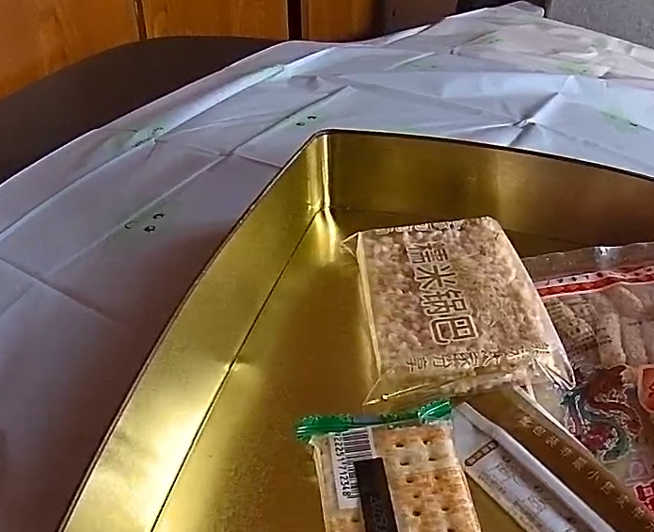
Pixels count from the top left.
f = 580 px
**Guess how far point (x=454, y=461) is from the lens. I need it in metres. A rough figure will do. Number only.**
0.18

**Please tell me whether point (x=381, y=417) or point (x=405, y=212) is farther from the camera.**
point (x=405, y=212)

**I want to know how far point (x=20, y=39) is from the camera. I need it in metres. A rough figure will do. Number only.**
0.69

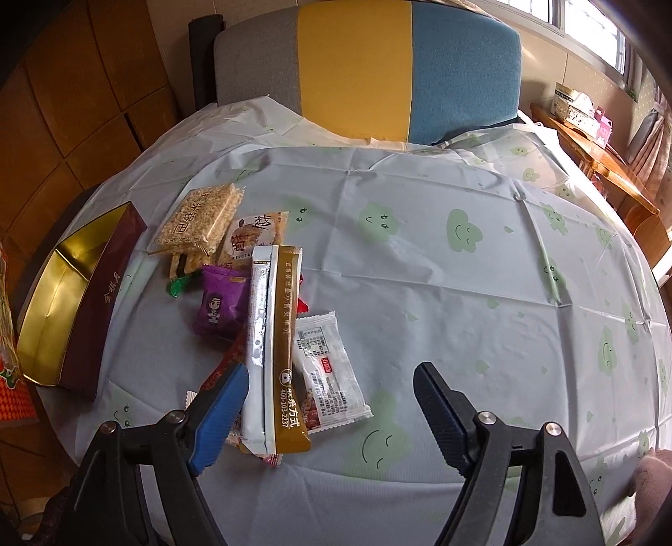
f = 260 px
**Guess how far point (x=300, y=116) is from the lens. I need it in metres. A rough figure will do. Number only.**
0.71

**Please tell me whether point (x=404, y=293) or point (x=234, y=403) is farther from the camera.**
point (x=404, y=293)

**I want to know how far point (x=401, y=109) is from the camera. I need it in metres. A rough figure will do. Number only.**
0.66

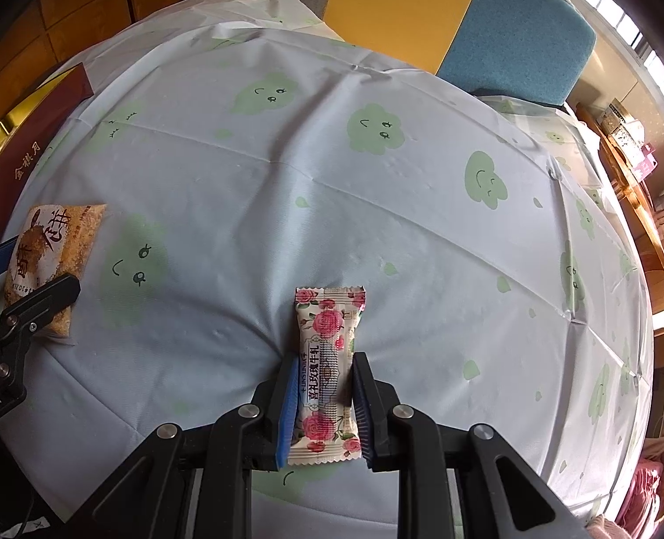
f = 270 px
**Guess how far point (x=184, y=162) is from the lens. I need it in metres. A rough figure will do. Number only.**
0.15

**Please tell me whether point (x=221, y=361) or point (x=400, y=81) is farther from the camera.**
point (x=400, y=81)

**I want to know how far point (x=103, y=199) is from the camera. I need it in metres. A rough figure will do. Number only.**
0.13

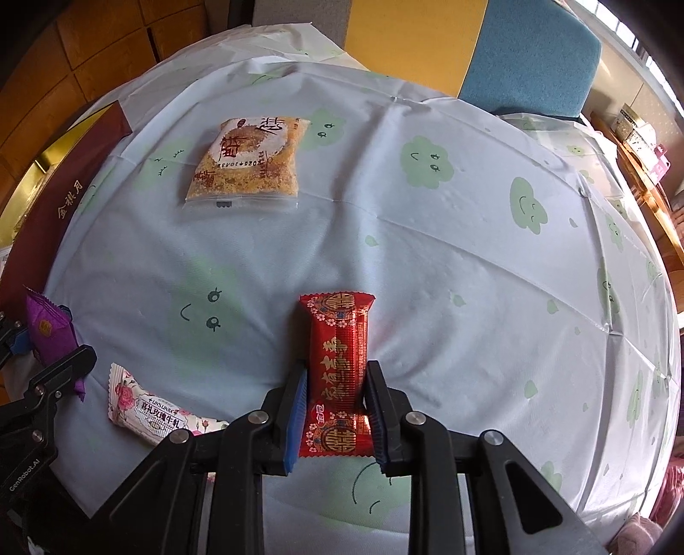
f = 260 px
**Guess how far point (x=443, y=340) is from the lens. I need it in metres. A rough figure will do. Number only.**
0.13

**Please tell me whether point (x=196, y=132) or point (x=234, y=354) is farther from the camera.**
point (x=196, y=132)

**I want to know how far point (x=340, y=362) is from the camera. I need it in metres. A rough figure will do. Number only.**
0.11

